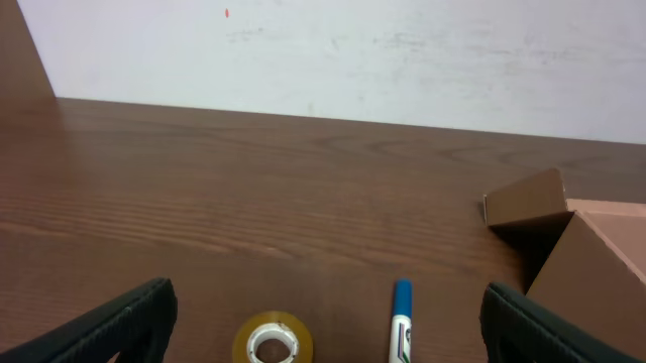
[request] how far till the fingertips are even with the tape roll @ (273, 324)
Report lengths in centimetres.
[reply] About 9.8 centimetres
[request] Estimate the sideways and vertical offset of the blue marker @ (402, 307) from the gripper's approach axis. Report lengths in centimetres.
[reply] Right 6.2 centimetres; down 13.3 centimetres
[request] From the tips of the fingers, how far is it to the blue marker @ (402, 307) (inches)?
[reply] About 7.5 inches
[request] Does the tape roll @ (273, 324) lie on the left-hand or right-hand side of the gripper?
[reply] Left
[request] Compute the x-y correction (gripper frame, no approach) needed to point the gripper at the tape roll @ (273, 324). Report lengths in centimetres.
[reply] Left 3.8 centimetres; down 12.6 centimetres
